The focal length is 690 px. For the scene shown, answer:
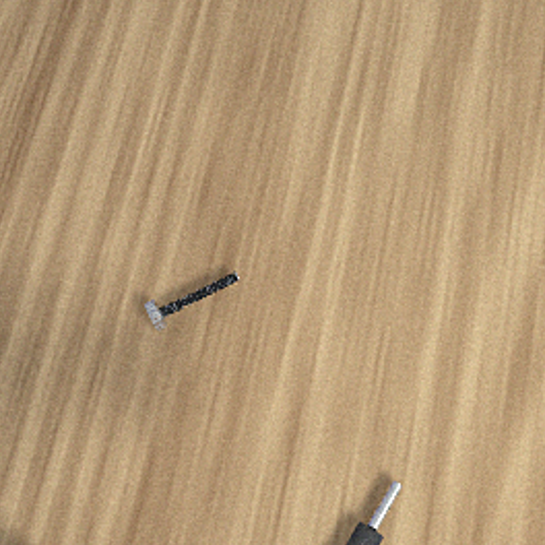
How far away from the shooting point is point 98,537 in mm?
233

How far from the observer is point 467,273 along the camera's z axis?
0.256 metres

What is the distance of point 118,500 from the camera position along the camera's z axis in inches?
9.32

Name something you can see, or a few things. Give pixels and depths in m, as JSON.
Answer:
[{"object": "bolt", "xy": [186, 300], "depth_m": 0.255}]

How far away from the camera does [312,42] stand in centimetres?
30.1

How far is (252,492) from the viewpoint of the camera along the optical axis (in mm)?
233
